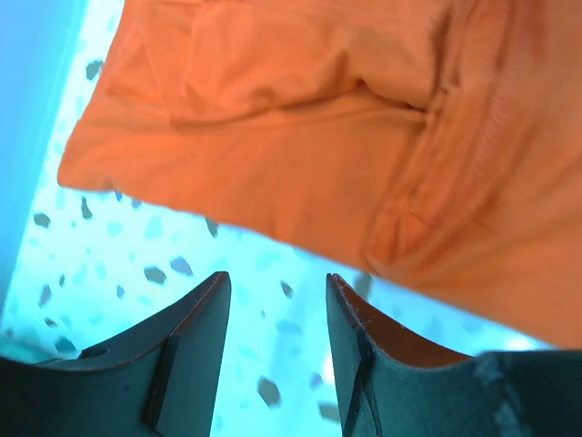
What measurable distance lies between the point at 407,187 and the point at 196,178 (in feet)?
0.442

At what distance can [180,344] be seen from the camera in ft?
0.267

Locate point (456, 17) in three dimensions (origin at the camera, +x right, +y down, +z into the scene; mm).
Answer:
(84, -107, 185)

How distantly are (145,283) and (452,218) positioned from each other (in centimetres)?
20.8

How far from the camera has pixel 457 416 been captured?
0.130 feet

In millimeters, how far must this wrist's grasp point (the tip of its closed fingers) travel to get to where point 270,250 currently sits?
79

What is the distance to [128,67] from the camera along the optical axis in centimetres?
24.4

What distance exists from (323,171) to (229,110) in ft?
0.237

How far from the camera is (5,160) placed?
0.945 feet

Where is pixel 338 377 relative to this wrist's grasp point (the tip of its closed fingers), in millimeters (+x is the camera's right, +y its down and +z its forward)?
(21, 23, -40)

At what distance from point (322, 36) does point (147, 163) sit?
0.142m

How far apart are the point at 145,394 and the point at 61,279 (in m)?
0.270

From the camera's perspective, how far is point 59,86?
11.24 inches

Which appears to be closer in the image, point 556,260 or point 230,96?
point 556,260

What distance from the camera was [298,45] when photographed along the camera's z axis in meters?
0.208

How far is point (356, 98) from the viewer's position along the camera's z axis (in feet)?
0.666

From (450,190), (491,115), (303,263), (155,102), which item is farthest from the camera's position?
(155,102)

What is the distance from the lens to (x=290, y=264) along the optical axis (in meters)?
0.222

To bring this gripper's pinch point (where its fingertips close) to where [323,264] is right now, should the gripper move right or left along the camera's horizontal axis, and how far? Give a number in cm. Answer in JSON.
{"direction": "right", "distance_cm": 2.4}

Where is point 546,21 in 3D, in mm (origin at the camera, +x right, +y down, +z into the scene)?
(126, -101, 177)

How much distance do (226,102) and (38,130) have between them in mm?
182

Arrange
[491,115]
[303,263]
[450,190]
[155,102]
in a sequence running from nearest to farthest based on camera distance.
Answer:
[491,115] → [450,190] → [303,263] → [155,102]

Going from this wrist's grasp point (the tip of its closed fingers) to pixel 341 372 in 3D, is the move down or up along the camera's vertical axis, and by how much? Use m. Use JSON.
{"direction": "down", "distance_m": 0.020}

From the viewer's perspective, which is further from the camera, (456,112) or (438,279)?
(438,279)

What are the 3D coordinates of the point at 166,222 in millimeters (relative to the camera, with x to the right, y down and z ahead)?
(-92, 1, 251)

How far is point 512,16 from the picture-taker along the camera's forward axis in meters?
0.180
